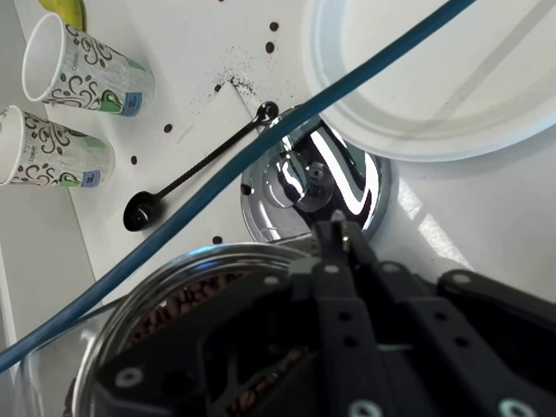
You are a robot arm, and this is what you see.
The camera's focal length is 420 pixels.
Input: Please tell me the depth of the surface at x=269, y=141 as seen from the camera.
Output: From the lens, the surface at x=269, y=141 is about 21.3cm away.
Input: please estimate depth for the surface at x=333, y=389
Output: The surface at x=333, y=389 sits 7.3cm from the camera.
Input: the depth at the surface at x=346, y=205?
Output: The depth of the surface at x=346, y=205 is 30.5cm.
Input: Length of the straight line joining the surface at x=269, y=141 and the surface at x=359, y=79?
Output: Straight-line distance, the surface at x=269, y=141 to the surface at x=359, y=79: 5.6cm.
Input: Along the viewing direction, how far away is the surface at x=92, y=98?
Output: The depth of the surface at x=92, y=98 is 43.6cm.
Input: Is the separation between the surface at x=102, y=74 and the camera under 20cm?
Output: Nope
